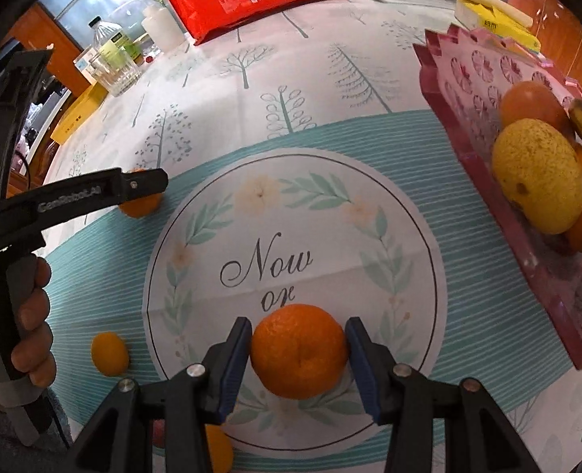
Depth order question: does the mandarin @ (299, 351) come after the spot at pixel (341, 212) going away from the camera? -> No.
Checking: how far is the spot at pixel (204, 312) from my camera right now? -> 145 mm.
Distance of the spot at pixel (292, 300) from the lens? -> 136 mm.
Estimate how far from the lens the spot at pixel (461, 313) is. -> 110 mm.
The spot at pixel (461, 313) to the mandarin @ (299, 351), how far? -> 95 mm.
